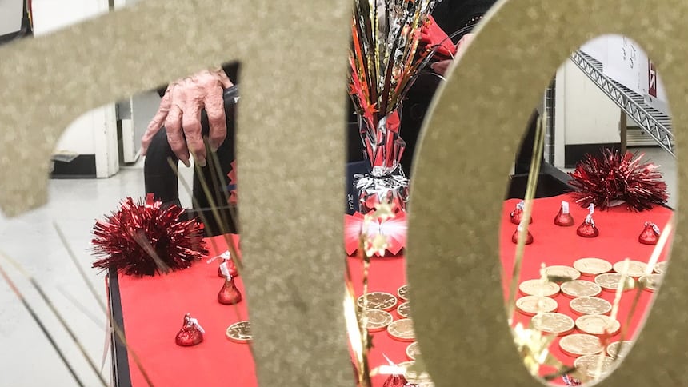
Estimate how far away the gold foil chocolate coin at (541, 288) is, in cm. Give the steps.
Endpoints: (519, 286), (559, 288)
Actual span ≈ 5.0 cm
Apparent span = √((559 − 519)² + (288 − 286)²) = 40 px
Focal length ≈ 920 px
Depth = focal length × actual span / apparent span = 920 × 5.0 / 40 = 115.0 cm
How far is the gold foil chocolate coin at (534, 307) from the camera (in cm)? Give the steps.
Endpoints: (515, 306), (558, 305)
Actual span ≈ 5.0 cm
Apparent span = √((558 − 515)² + (306 − 305)²) = 43 px
Depth = focal length × actual span / apparent span = 920 × 5.0 / 43 = 107.0 cm
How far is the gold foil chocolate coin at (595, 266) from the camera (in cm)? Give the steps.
Endpoints: (573, 266), (612, 266)
Actual span ≈ 5.1 cm
Apparent span = 612 − 573 = 39 px
Depth = focal length × actual span / apparent span = 920 × 5.1 / 39 = 120.3 cm
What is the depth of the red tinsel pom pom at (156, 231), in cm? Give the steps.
Endpoints: (91, 242), (205, 242)
Actual span ≈ 15.1 cm
Apparent span = 205 − 91 = 114 px
Depth = focal length × actual span / apparent span = 920 × 15.1 / 114 = 121.9 cm
